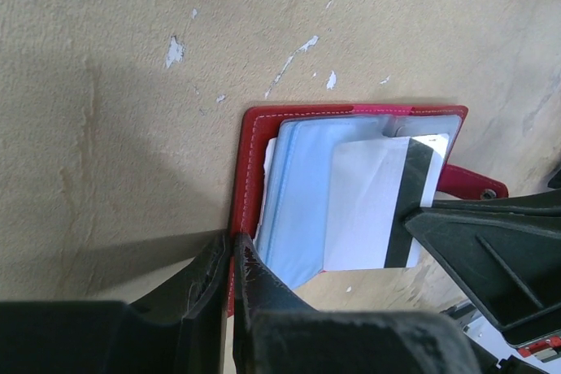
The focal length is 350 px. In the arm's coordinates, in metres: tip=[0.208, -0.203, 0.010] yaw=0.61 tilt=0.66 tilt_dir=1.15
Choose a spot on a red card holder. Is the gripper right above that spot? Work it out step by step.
Red card holder: pixel (463, 183)
Going straight down, the gripper lands at: (224, 234)
Gap right in the image ≈ 0.170 m
Gap up in the image ≈ -0.017 m (as if seen from straight overhead; perspective puts the point's pixel above the landing spot)
Image right, in the arm's axes = (cos(yaw), sin(yaw)) = (cos(0.61), sin(0.61)) = (0.820, 0.573)
Image up, in the arm's axes = (-sin(yaw), cos(yaw)) = (-0.573, 0.820)
Move = gap right * image right + gap up * image up = 0.170 * (0.820, 0.573) + (-0.017) * (-0.573, 0.820) = (0.149, 0.083) m
New position = tip + move = (0.208, -0.203) + (0.149, 0.083) = (0.357, -0.120) m
Distance to move = sqrt(0.149^2 + 0.083^2) = 0.171 m
Lined up (within 0.02 m)? 0.171 >= 0.02, so no
